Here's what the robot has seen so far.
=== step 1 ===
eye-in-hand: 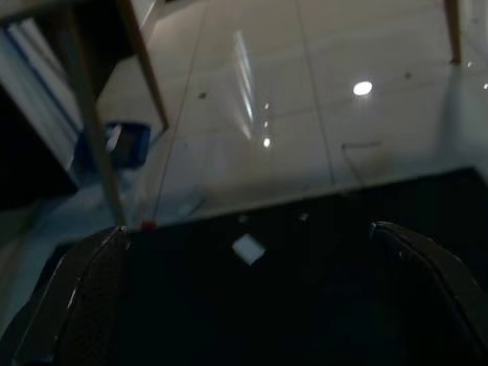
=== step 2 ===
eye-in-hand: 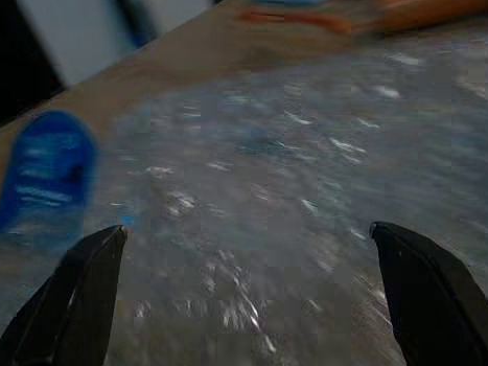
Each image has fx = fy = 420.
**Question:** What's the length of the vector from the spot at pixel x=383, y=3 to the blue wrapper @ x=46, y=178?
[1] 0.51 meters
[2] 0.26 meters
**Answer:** [2] 0.26 meters

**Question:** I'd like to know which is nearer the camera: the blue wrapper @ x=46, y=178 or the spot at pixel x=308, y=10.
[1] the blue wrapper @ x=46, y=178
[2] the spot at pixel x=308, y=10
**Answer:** [1] the blue wrapper @ x=46, y=178

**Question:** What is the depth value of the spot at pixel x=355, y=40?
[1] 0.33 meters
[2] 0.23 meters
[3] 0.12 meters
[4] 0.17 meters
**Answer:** [1] 0.33 meters

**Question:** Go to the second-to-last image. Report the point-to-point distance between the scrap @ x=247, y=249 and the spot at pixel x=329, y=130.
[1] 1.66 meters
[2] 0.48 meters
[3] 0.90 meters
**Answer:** [2] 0.48 meters

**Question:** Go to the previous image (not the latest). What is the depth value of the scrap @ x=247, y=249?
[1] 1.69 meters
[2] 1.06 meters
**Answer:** [2] 1.06 meters

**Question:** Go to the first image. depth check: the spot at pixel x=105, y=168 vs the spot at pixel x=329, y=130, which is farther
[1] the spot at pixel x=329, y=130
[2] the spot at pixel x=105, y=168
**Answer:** [1] the spot at pixel x=329, y=130

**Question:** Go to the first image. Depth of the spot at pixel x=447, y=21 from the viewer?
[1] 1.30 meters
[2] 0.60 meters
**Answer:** [1] 1.30 meters

